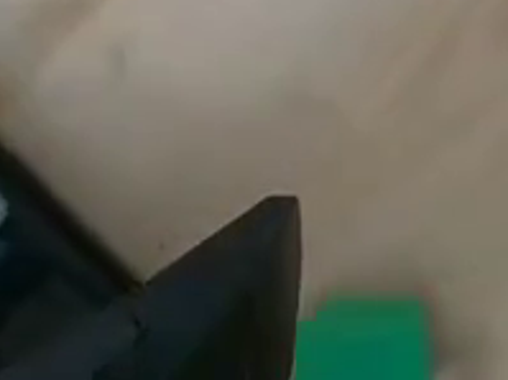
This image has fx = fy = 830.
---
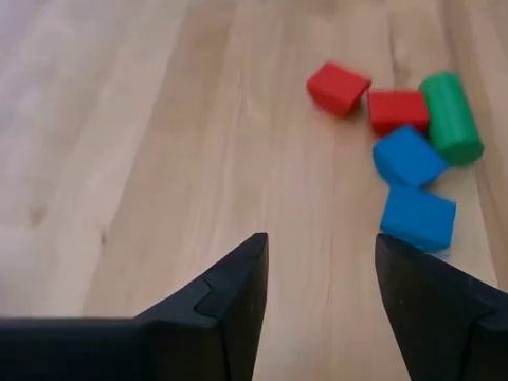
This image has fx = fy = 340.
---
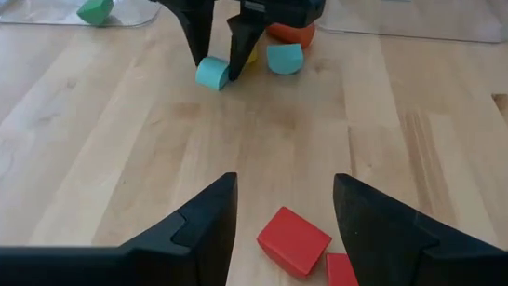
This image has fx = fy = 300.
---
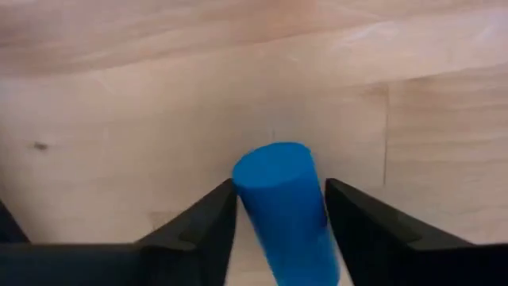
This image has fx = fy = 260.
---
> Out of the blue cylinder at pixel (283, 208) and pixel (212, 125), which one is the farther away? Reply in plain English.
Seen from the camera, of the blue cylinder at pixel (283, 208) and pixel (212, 125) the further one is pixel (212, 125).
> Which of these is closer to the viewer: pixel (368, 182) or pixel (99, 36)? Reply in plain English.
Of pixel (368, 182) and pixel (99, 36), the one in front from the camera's view is pixel (99, 36).
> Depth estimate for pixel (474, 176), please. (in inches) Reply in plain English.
The depth of pixel (474, 176) is 5 in.
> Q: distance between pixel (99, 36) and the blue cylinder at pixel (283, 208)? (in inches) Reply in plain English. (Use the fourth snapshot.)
The distance of pixel (99, 36) from the blue cylinder at pixel (283, 208) is about 4 in.
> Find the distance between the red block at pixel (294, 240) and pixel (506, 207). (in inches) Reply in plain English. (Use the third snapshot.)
The real-world distance between the red block at pixel (294, 240) and pixel (506, 207) is approximately 6 in.
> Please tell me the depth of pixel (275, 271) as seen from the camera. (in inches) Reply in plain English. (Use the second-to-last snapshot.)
The camera sees pixel (275, 271) at a depth of 8 in.
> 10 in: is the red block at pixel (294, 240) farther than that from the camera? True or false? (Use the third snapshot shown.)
false
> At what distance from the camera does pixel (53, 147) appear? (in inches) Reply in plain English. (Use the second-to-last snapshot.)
In camera coordinates, pixel (53, 147) has a depth of 11 in.
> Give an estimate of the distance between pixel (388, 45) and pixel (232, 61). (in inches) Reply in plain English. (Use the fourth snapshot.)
The 3D distance between pixel (388, 45) and pixel (232, 61) comes to 2 in.
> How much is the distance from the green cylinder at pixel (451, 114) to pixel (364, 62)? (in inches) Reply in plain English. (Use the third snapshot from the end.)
The actual distance between the green cylinder at pixel (451, 114) and pixel (364, 62) is close to 4 in.
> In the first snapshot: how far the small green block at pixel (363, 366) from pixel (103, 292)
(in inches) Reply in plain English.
The direct distance between the small green block at pixel (363, 366) and pixel (103, 292) works out to 3 in.
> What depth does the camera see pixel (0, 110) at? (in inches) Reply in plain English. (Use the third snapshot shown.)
From the lens, pixel (0, 110) is about 12 in away.
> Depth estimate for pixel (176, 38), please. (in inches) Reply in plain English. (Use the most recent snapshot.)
Pixel (176, 38) appears at a camera distance of 4 in.
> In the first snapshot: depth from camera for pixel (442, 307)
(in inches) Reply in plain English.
The distance between the camera and pixel (442, 307) comes out to 9 in.
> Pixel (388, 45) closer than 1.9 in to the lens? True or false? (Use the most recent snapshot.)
false
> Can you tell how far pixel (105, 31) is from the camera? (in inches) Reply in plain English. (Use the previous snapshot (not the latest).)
From where the picture was taken, pixel (105, 31) is about 15 in away.
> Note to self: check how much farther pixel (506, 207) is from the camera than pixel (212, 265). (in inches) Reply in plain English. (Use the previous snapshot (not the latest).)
How much farther pixel (506, 207) is than pixel (212, 265) from the camera: 6 in.
